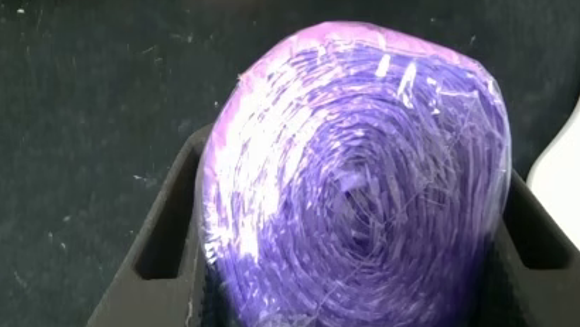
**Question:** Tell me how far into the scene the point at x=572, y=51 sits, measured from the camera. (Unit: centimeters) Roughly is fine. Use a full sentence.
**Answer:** From the viewpoint of this photo, the point at x=572, y=51 is 18 cm away.

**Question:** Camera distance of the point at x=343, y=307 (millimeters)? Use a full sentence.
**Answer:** Looking through the camera, the point at x=343, y=307 is about 78 mm away.

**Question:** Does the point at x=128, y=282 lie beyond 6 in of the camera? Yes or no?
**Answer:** no

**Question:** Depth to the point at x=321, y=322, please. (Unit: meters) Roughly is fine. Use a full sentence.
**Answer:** The point at x=321, y=322 has a depth from the camera of 0.08 m.

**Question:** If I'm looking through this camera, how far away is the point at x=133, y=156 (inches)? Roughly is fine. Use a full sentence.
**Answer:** The point at x=133, y=156 lies at roughly 7 in from the camera.

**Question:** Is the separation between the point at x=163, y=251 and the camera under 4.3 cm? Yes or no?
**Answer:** no

